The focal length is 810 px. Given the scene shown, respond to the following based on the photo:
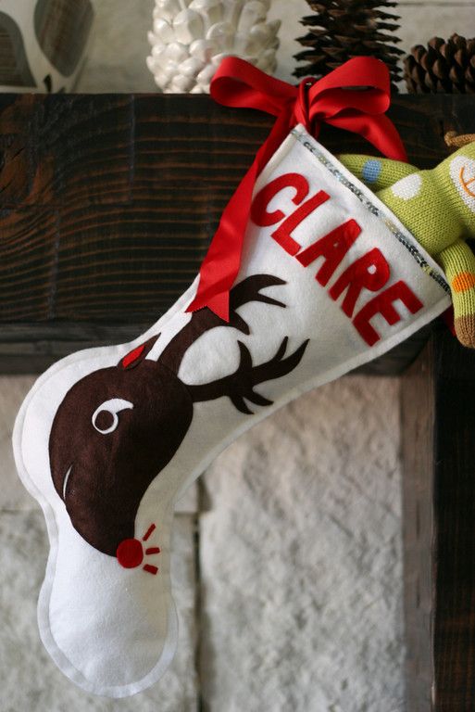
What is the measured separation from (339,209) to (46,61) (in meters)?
0.38

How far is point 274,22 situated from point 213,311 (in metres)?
0.33

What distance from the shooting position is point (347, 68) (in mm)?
727

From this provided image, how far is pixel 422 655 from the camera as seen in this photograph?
875 mm

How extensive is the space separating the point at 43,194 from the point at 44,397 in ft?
0.64

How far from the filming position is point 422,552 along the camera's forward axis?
33.9 inches

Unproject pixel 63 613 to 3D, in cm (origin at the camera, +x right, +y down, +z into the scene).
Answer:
(-15, 23, 71)

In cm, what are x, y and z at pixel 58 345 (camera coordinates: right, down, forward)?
(-19, -1, 87)

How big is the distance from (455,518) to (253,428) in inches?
11.1

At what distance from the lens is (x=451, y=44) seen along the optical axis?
0.85 m

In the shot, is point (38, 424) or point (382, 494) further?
point (382, 494)

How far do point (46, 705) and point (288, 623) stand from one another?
299 mm

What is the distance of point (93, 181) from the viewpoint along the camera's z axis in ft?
2.53

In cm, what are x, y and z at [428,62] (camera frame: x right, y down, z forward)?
(20, -31, 86)

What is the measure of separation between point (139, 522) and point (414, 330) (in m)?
0.30

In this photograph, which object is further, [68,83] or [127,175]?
[68,83]

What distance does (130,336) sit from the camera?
0.85 m

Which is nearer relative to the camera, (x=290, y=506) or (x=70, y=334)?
(x=70, y=334)

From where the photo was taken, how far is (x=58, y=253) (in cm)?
76

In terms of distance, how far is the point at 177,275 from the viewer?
2.50ft

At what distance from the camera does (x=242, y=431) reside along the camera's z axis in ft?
2.45
